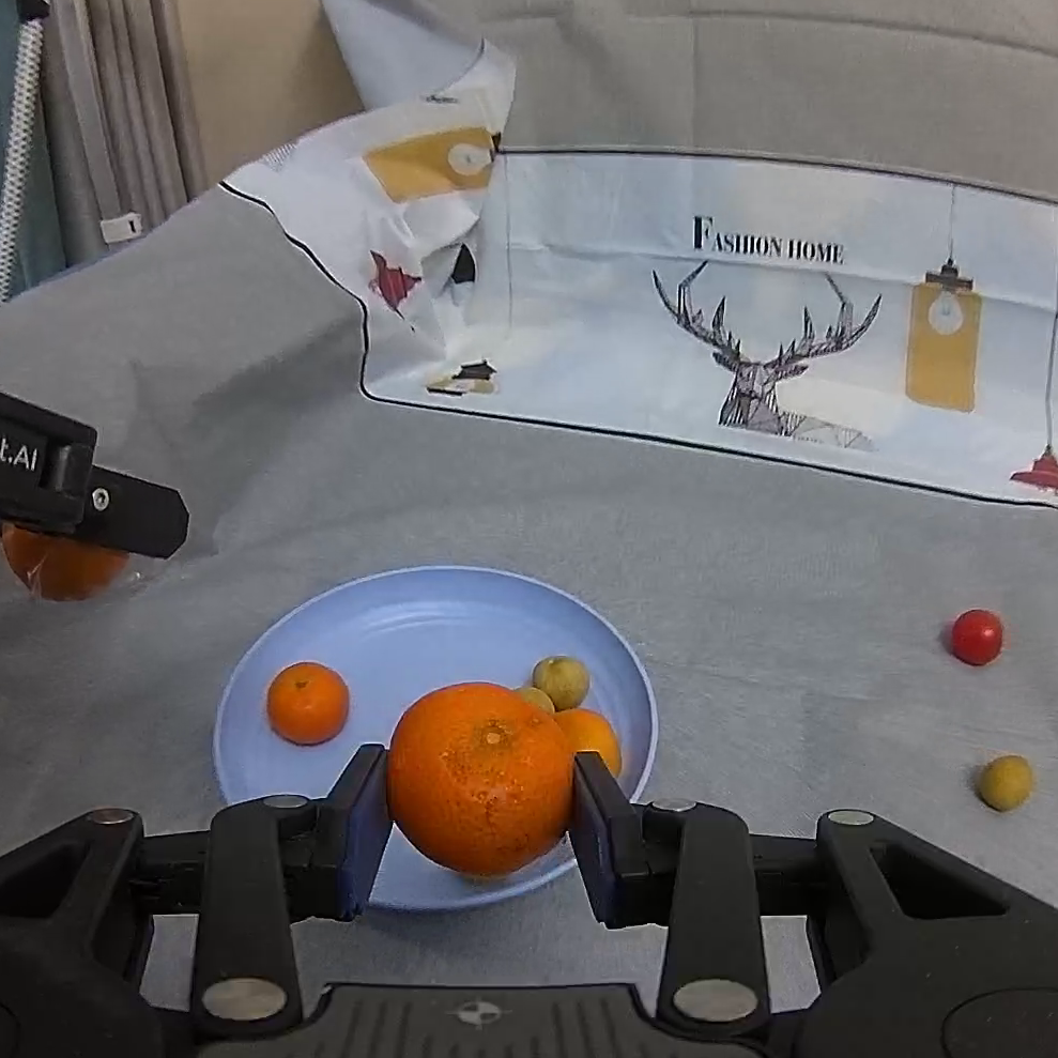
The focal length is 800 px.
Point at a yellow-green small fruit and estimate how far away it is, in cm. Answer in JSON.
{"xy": [1005, 783], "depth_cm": 30.2}
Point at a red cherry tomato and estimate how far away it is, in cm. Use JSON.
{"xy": [977, 633], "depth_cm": 37.1}
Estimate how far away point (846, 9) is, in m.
0.466
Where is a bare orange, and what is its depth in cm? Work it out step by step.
Position in the image: (481, 779)
Edge pixels: (475, 878), (483, 683)
Size in the image = sqrt((483 - 475)^2 + (878 - 683)^2) = 195 px
Actual size ≈ 3.1 cm
Depth = focal length * actual size / size in the image = 800 * 3.1 / 195 = 12.7 cm
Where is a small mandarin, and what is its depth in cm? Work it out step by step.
Position in the image: (308, 704)
Edge pixels: (266, 704), (349, 704)
Size in the image = 349 - 266 = 83 px
Actual size ≈ 3.8 cm
Depth = focal length * actual size / size in the image = 800 * 3.8 / 83 = 36.6 cm
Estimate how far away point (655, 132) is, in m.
0.578
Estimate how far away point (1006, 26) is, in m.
0.413
